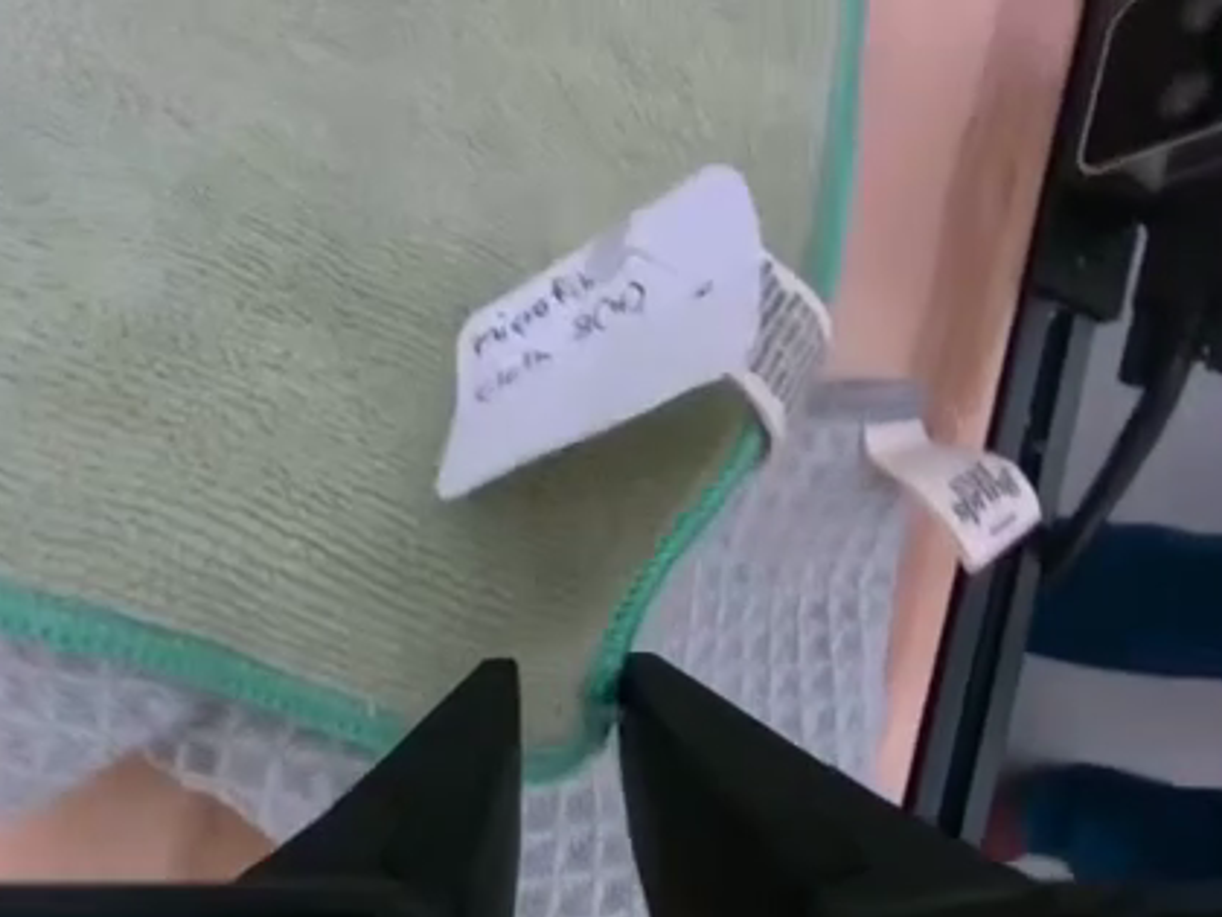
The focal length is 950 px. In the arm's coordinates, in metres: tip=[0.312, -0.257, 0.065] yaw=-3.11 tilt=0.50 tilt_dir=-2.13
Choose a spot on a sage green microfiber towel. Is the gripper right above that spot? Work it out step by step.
Sage green microfiber towel: pixel (18, 272)
Spot straight below the gripper: (445, 663)
Gap right in the image: about -0.070 m
Gap up in the image: about 0.063 m
Image right, in the arm's axes = (cos(yaw), sin(yaw)) = (cos(-3.11), sin(-3.11)) = (-1.000, -0.032)
Image up, in the arm's axes = (-sin(yaw), cos(yaw)) = (0.032, -1.000)
Move = gap right * image right + gap up * image up = -0.070 * (-1.000, -0.032) + 0.063 * (0.032, -1.000) = (0.072, -0.061) m
New position = tip + move = (0.312, -0.257) + (0.072, -0.061) = (0.384, -0.318) m
Distance to move = sqrt(0.072^2 + (-0.061)^2) = 0.094 m
Lined up (within 0.02 m)? 0.094 >= 0.02, so no
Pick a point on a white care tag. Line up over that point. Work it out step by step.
White care tag: pixel (970, 484)
Spot straight below the gripper: (445, 663)
Gap right in the image: about 0.102 m
Gap up in the image: about 0.033 m
Image right, in the arm's axes = (cos(yaw), sin(yaw)) = (cos(-3.11), sin(-3.11)) = (-1.000, -0.032)
Image up, in the arm's axes = (-sin(yaw), cos(yaw)) = (0.032, -1.000)
Move = gap right * image right + gap up * image up = 0.102 * (-1.000, -0.032) + 0.033 * (0.032, -1.000) = (-0.101, -0.036) m
New position = tip + move = (0.312, -0.257) + (-0.101, -0.036) = (0.211, -0.293) m
Distance to move = sqrt((-0.101)^2 + (-0.036)^2) = 0.107 m
Lined up before moving (within 0.02 m)? 0.107 >= 0.02, so no
